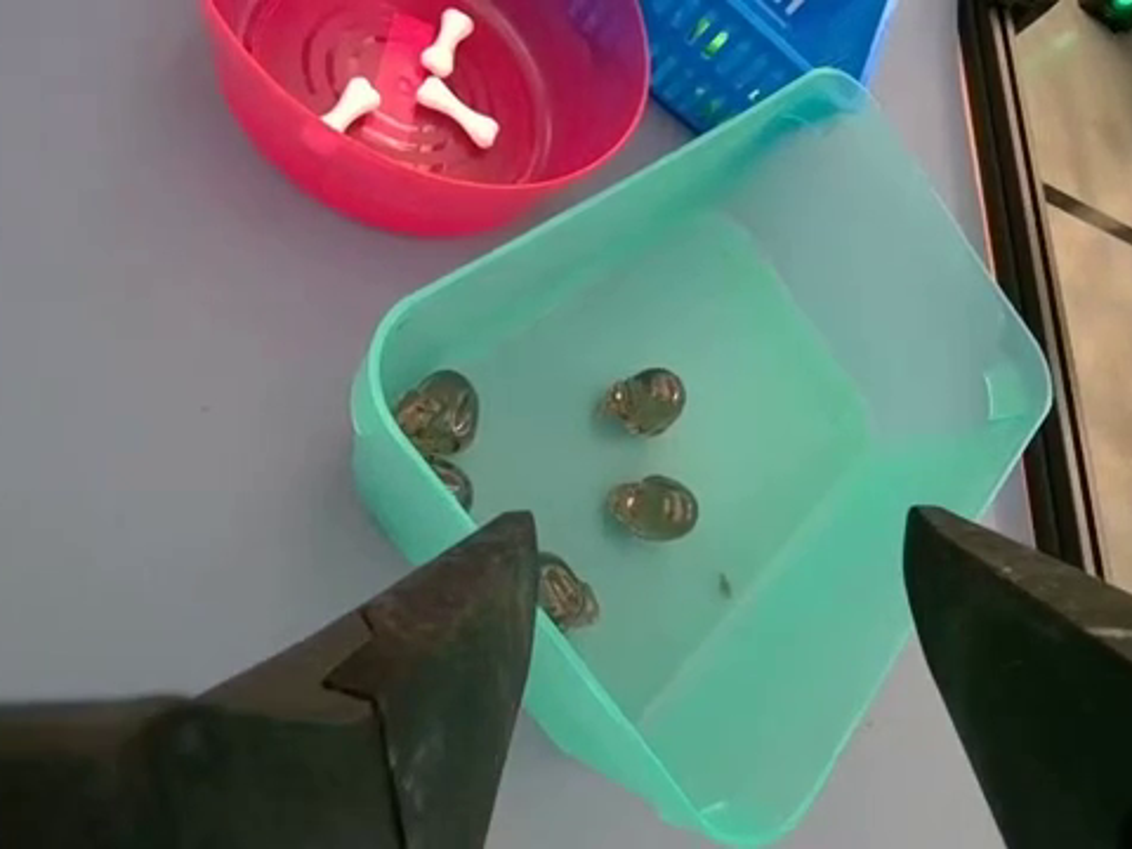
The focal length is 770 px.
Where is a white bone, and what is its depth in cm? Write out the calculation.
Position in the image: (479, 126)
Endpoints: (421, 85), (494, 137)
Apparent span = sqrt((494 - 421)**2 + (137 - 85)**2) = 90 px
True span ~ 2.5 cm
Distance = focal length * true span / apparent span = 770 * 2.5 / 90 = 21.4 cm
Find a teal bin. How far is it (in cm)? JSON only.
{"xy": [767, 270], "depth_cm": 28.5}
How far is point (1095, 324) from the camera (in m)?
2.006
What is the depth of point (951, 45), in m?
0.405
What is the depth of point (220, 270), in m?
0.187
